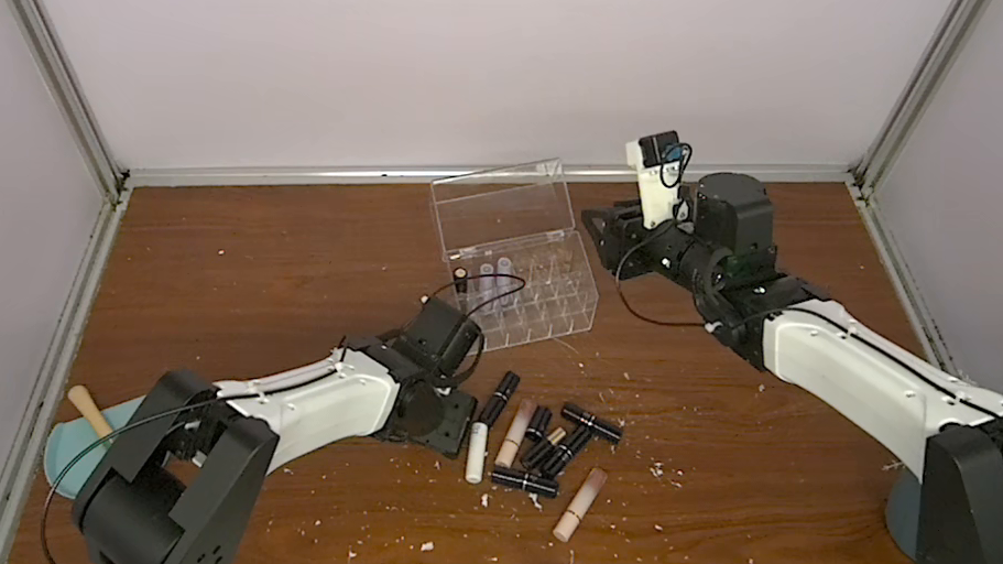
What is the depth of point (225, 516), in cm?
49.2
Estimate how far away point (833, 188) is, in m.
1.232
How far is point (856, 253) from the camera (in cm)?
117.3
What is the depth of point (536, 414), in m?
0.962
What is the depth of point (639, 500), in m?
0.907
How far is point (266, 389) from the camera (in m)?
0.574
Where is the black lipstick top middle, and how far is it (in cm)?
(509, 383), 98.7 cm
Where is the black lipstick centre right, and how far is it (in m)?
(552, 467), 0.917 m
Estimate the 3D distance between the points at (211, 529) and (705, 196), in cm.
47.8
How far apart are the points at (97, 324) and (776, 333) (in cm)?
86.9
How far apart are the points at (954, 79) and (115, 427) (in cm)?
118.1
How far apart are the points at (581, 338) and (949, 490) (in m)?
0.592
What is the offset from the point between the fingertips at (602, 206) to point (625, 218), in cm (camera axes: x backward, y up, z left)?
10.4, -1.7, -0.2
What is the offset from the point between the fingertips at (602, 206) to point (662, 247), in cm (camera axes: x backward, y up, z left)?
11.6, -4.6, -3.5
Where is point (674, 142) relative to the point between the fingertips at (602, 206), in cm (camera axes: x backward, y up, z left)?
11.8, 5.6, -4.6
